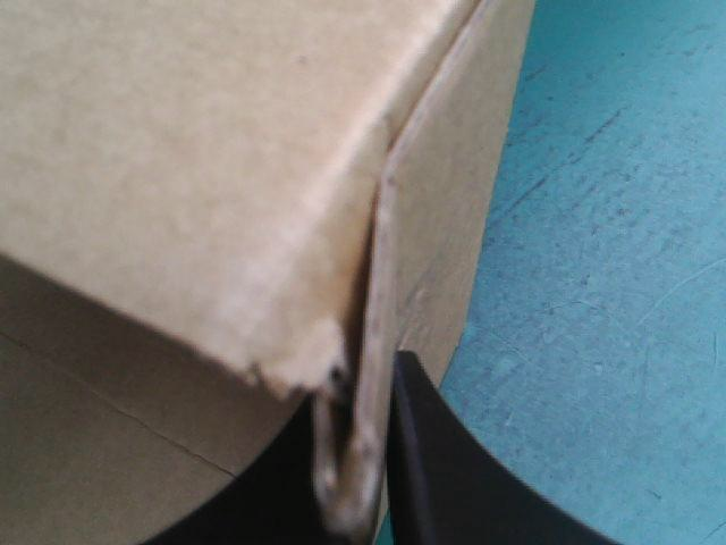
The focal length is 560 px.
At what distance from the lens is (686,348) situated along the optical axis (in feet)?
0.753

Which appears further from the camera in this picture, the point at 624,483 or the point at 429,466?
the point at 624,483

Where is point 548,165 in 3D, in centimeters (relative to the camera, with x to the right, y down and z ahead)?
(9.0, -3.9, 27.3)

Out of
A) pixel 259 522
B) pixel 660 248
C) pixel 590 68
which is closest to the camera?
pixel 259 522

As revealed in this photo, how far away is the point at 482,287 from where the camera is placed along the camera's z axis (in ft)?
0.817

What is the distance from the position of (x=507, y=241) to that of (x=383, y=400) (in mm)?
175

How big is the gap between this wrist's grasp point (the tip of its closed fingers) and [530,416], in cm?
12.6

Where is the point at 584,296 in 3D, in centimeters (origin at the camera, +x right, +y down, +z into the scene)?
(9.6, 2.2, 24.2)

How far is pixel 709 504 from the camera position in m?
0.205

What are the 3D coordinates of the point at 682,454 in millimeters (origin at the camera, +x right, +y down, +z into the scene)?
(120, 79, 213)

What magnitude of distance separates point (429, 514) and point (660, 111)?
0.273 meters

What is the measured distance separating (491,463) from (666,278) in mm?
199

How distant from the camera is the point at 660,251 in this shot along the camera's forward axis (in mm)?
248

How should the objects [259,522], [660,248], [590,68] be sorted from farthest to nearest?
[590,68] > [660,248] > [259,522]

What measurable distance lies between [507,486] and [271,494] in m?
0.030

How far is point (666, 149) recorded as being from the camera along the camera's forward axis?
0.269 meters

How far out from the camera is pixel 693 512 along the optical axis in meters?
0.204

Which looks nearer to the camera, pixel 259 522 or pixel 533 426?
pixel 259 522

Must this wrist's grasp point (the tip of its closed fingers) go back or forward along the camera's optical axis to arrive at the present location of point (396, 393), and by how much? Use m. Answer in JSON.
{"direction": "back", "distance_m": 0.023}

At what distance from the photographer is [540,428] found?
0.727 feet

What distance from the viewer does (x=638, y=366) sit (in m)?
0.228

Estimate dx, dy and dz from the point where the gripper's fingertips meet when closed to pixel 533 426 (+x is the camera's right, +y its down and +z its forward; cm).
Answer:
(6.6, 3.9, 10.0)

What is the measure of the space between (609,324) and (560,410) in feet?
0.141

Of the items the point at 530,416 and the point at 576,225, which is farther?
the point at 576,225

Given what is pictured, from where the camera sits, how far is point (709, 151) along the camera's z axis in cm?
26.6

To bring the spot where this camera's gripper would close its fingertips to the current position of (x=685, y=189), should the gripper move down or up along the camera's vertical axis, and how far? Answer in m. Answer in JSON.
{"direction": "up", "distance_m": 0.058}
